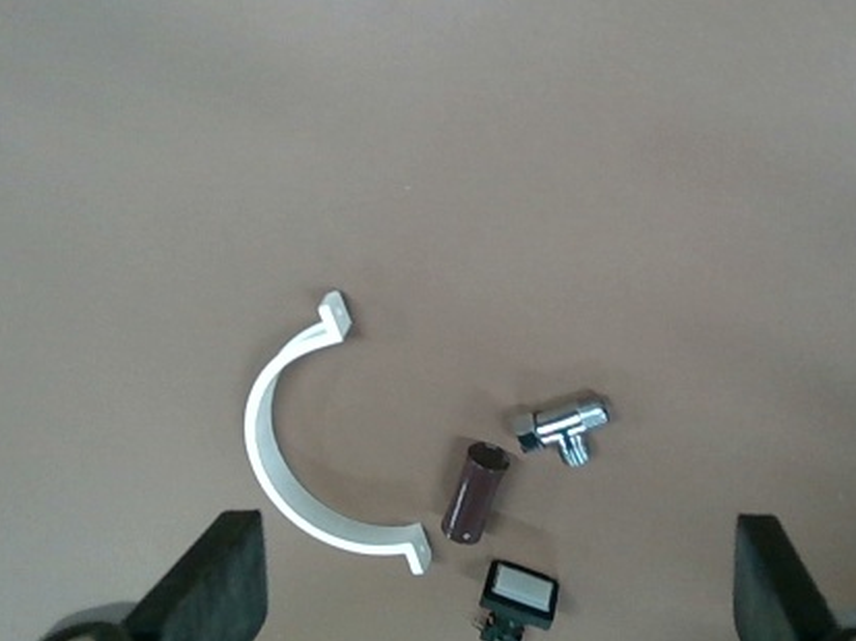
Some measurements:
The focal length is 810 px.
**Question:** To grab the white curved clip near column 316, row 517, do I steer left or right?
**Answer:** left

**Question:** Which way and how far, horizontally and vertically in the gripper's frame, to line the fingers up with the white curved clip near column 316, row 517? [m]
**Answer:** 0.150 left and 0.149 down

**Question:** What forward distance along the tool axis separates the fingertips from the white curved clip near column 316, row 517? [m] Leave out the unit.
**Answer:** 0.370

